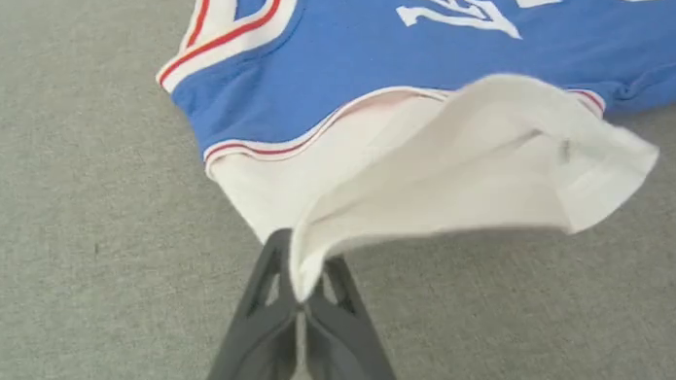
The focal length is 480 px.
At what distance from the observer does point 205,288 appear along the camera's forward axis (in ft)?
0.703

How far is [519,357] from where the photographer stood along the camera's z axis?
0.652ft

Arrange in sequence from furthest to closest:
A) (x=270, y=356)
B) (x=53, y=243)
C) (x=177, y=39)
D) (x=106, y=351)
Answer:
1. (x=177, y=39)
2. (x=53, y=243)
3. (x=106, y=351)
4. (x=270, y=356)

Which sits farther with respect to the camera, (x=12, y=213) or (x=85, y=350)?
(x=12, y=213)

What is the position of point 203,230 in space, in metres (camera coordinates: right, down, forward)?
(-0.065, 0.020, 0.228)

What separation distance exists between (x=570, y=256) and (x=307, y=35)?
0.624 feet

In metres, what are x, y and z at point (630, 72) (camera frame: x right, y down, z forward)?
(0.150, -0.060, 0.249)

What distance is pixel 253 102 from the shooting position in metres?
0.263

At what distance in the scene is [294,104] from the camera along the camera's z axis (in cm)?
25.7

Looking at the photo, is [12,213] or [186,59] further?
[186,59]

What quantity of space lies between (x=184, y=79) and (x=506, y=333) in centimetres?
21.3

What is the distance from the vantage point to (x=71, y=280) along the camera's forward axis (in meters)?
0.220

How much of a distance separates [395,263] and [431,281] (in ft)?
0.058

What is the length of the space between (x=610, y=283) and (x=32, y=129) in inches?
12.39

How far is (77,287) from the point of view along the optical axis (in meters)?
0.218

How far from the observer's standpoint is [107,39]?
0.311m

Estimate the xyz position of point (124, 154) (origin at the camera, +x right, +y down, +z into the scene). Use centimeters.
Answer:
(-11.7, -2.0, 25.5)

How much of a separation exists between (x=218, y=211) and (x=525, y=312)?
0.149 metres

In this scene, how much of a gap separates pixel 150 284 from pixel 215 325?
38 mm

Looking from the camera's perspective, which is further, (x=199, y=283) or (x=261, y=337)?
(x=199, y=283)

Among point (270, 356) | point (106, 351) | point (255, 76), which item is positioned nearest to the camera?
point (270, 356)

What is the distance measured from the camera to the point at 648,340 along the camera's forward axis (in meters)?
0.201

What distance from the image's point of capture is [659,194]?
0.757 ft
